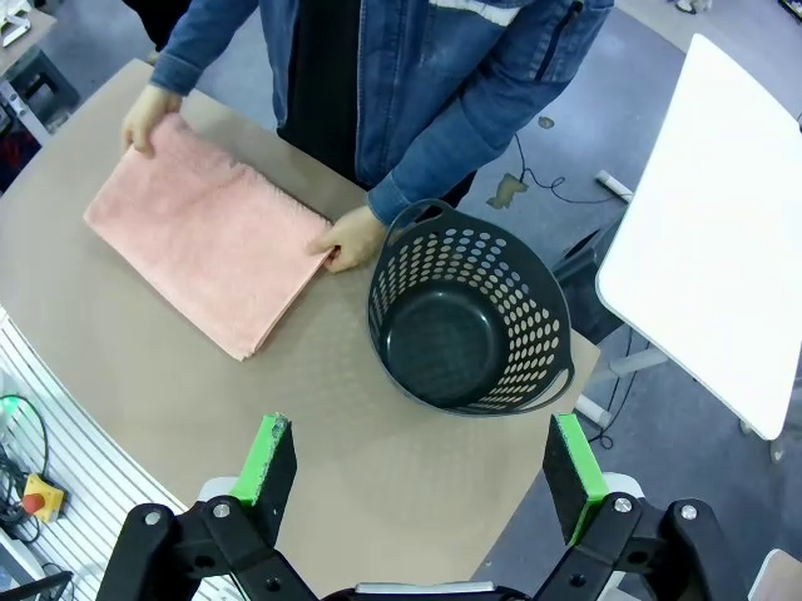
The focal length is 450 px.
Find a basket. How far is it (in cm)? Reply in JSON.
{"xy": [469, 322], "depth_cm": 72.8}
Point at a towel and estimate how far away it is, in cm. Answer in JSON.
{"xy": [198, 222], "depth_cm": 69.2}
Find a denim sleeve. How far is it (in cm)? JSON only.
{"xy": [202, 34], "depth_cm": 55.8}
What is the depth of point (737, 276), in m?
0.839
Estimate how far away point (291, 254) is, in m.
0.696
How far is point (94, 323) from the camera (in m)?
0.663
